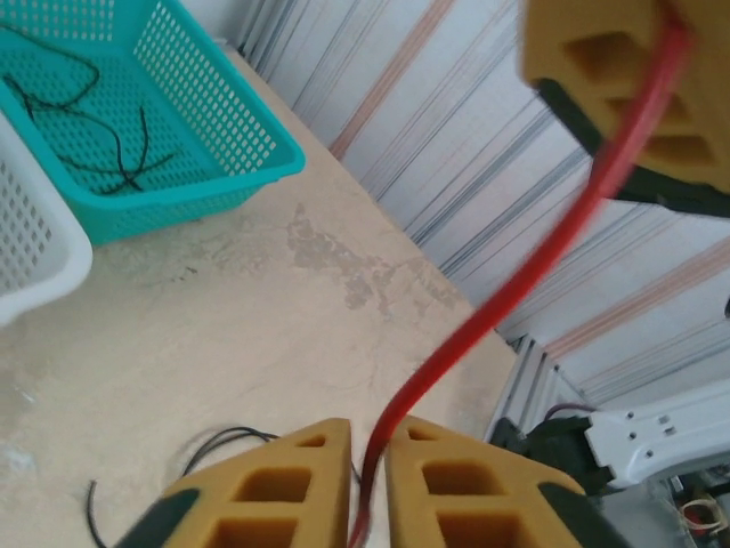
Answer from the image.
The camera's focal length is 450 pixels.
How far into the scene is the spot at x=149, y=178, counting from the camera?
Approx. 19.5 inches.
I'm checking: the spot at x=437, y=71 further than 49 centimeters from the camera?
Yes.
